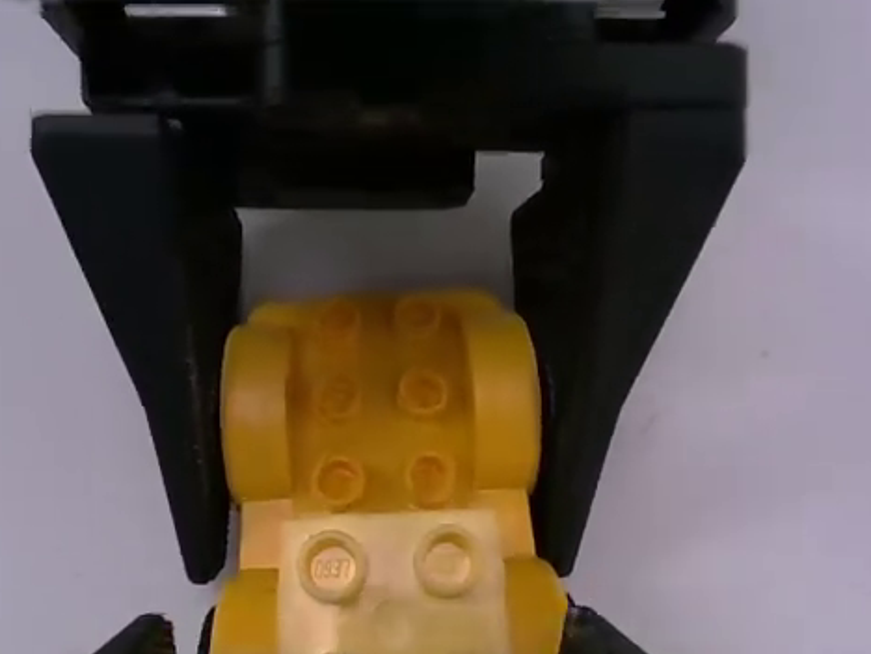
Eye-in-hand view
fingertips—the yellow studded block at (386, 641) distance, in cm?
1.2 cm.

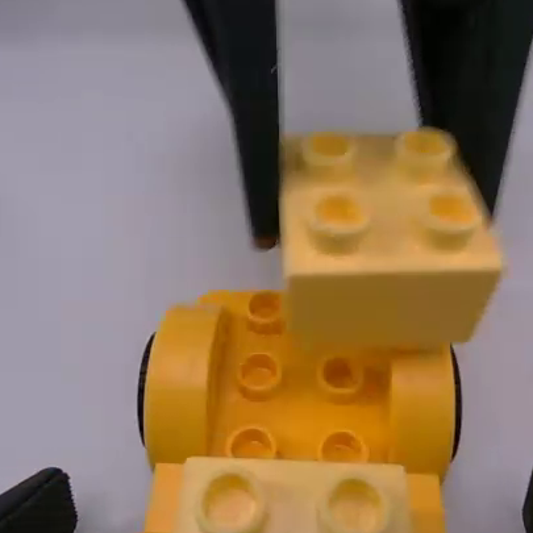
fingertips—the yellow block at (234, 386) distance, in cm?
2.3 cm.

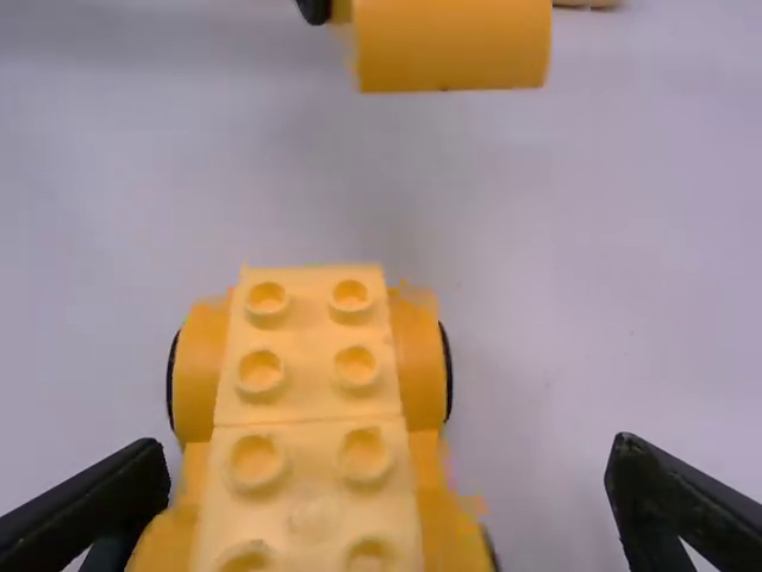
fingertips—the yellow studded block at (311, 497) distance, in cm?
2.9 cm.

